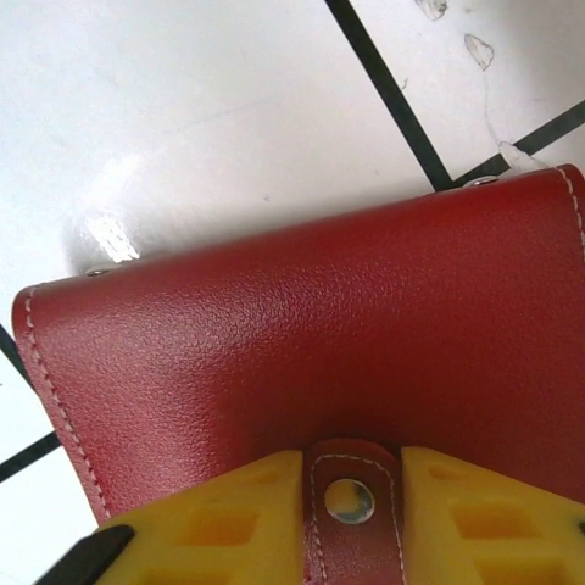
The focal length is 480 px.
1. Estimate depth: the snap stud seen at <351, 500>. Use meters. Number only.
0.086
